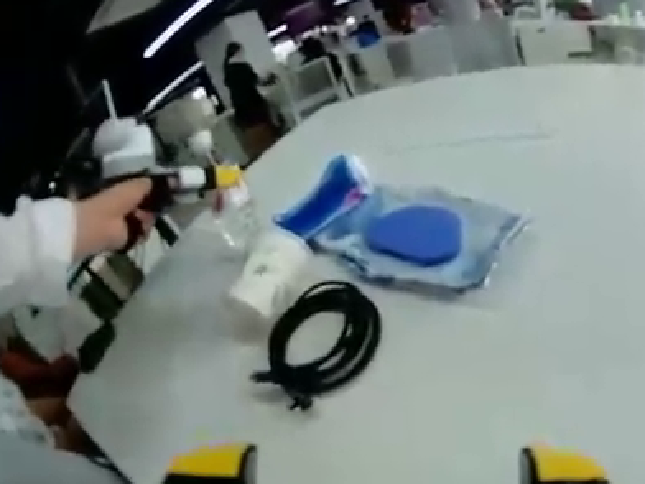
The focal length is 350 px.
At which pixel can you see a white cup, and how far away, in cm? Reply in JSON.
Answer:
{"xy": [269, 274], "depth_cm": 31.9}

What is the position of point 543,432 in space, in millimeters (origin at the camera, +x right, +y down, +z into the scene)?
(122, 105, 142)

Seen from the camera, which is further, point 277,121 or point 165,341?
point 277,121

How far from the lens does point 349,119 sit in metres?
0.893

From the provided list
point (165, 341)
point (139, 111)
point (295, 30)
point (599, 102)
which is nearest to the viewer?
point (165, 341)

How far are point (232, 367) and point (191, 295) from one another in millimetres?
202

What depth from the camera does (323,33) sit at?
314.2 cm

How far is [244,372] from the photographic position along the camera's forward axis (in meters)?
0.298

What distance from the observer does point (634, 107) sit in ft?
1.292

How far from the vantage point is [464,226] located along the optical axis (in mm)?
305

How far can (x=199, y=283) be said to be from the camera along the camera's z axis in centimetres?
49.0

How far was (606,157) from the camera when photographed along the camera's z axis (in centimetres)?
31.5

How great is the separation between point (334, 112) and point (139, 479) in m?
1.053

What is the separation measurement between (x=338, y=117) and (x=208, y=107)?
5.093m

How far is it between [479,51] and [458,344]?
1.308 meters

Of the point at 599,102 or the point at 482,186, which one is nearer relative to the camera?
the point at 482,186

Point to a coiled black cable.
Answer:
(323,338)

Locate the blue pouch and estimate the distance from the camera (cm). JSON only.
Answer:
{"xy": [326, 203], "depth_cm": 41.3}

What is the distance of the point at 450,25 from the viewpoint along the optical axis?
112.0 cm

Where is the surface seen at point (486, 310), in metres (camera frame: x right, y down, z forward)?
(0.121, 0.049, 0.232)
